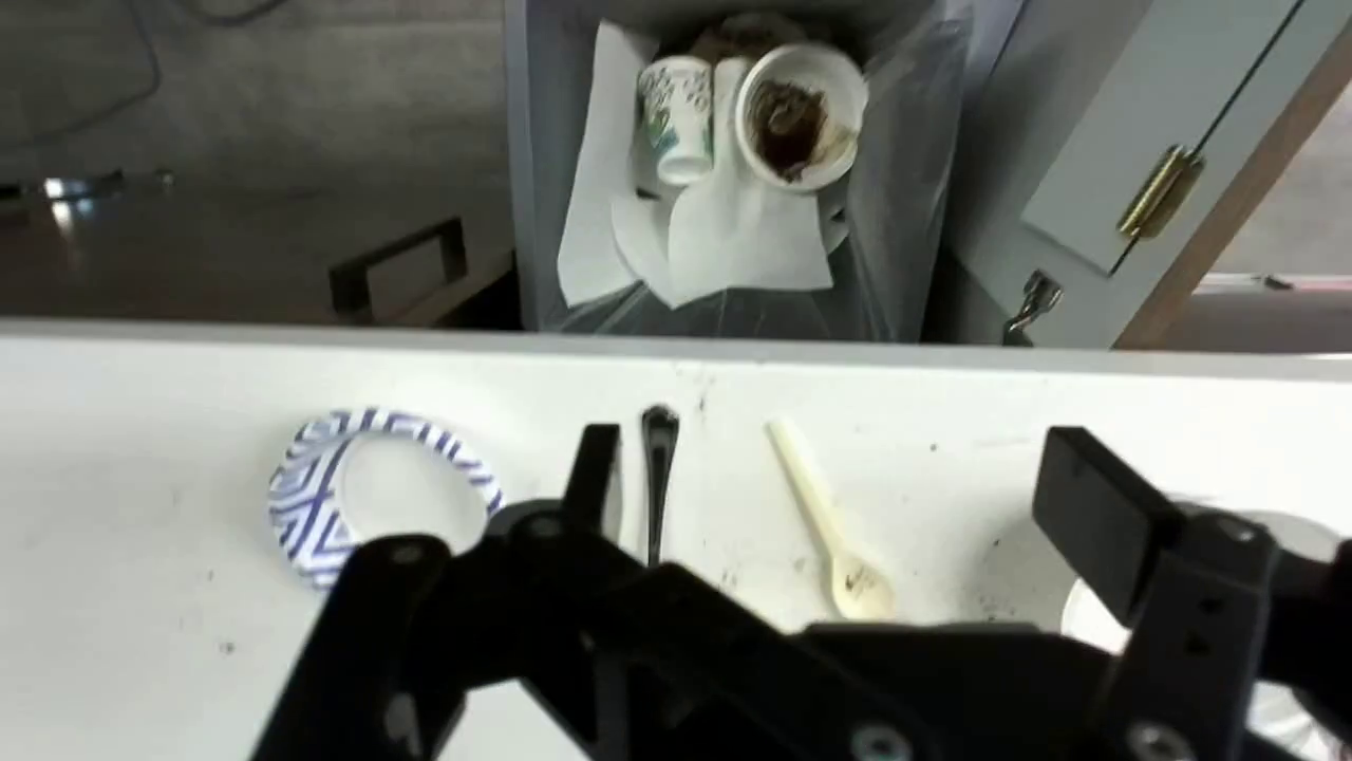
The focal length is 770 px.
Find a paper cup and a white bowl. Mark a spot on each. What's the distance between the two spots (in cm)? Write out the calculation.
Paper cup: at (678, 77), depth ≈ 84.0 cm
White bowl: at (805, 65), depth ≈ 86.0 cm
Offset in the image plane ≈ 14.2 cm
Depth offset = 86.0 − 84.0 = 2.0 cm
Total distance = √(offset in the image plane² + depth offset²) = √(14.2² + 2.0²) = 14.3 cm
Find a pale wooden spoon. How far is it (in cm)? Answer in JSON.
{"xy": [861, 590], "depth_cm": 47.4}
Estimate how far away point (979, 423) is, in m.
0.426
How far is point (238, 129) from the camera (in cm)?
131.0
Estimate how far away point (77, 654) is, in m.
0.592
